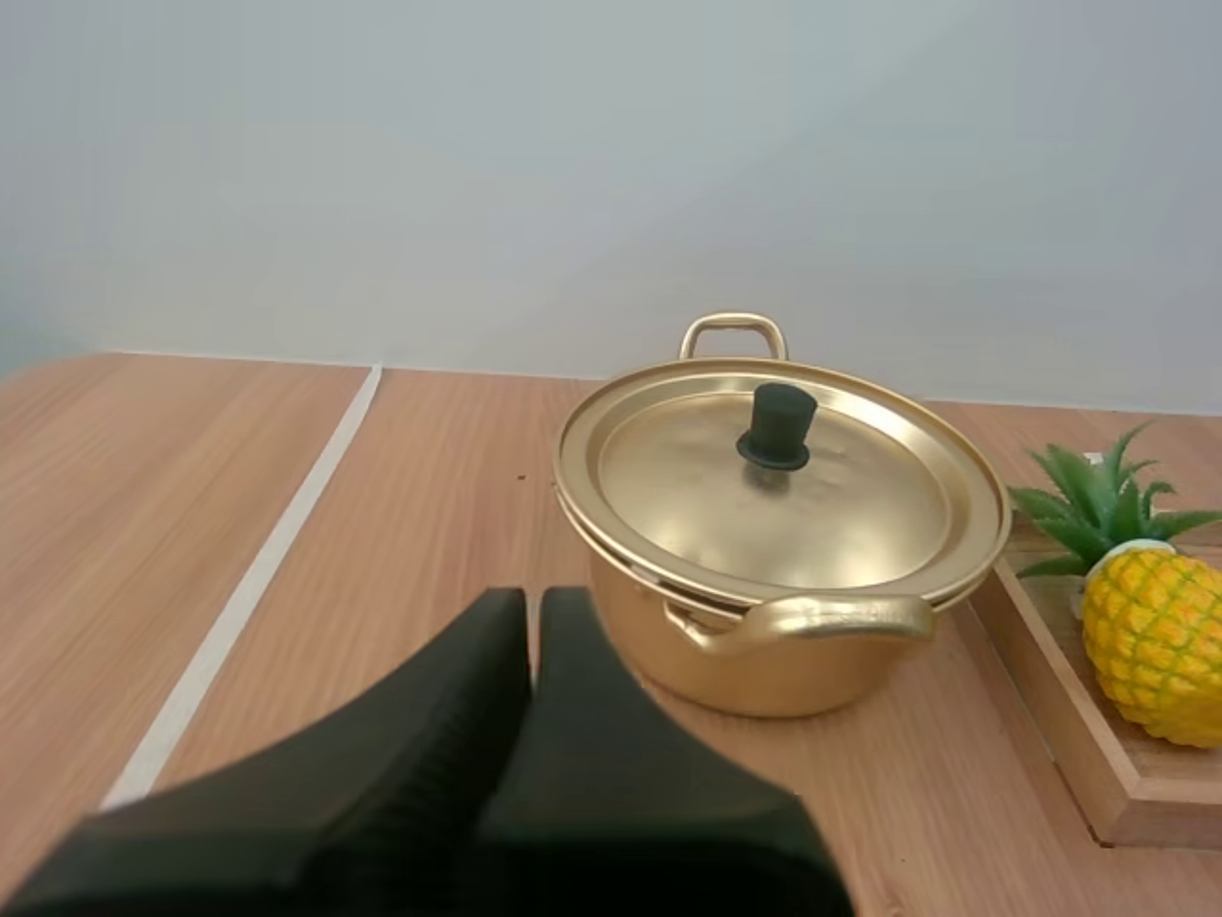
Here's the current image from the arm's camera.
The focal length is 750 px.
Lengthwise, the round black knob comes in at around 3 cm.
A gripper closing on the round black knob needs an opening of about 2 cm.
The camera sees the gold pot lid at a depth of 28 cm.
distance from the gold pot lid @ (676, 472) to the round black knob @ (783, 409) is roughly 5 cm
